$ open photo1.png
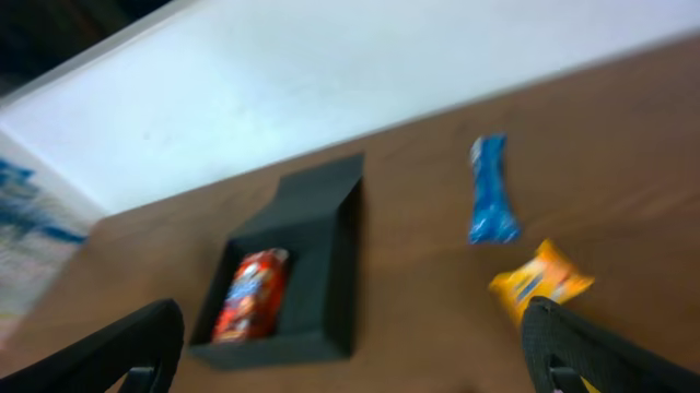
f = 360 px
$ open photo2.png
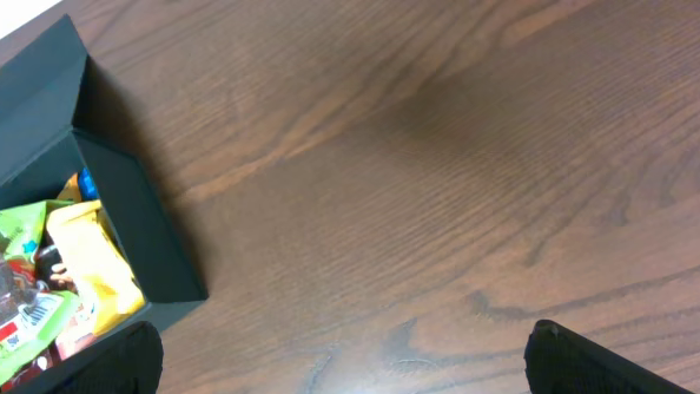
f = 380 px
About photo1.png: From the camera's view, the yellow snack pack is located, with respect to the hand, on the right.
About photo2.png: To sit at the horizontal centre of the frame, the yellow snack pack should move right.
